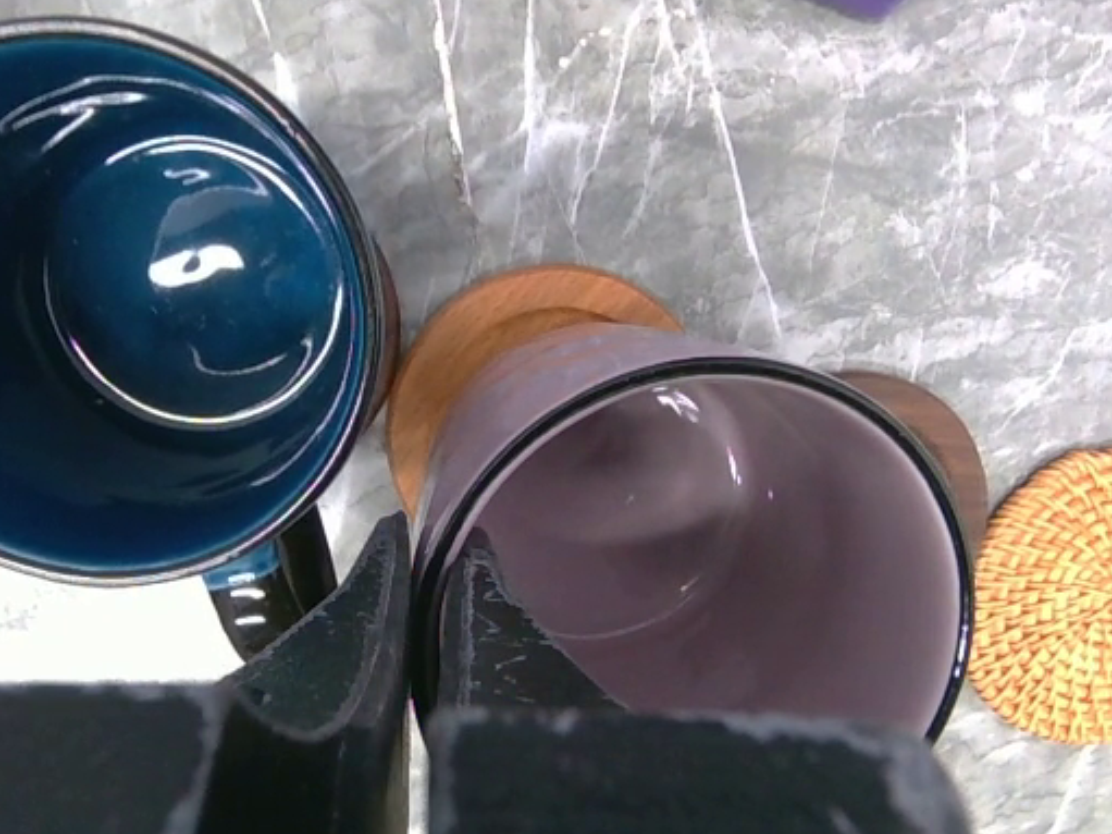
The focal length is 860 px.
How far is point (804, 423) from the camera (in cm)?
15.8
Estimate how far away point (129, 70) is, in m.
0.133
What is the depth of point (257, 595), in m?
0.155
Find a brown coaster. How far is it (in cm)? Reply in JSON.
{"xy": [932, 423], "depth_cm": 24.3}
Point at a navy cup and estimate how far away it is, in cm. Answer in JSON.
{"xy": [96, 316], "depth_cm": 20.5}
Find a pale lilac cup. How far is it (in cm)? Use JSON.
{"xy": [721, 528], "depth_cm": 19.4}
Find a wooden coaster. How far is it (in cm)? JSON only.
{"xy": [516, 305], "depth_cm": 22.5}
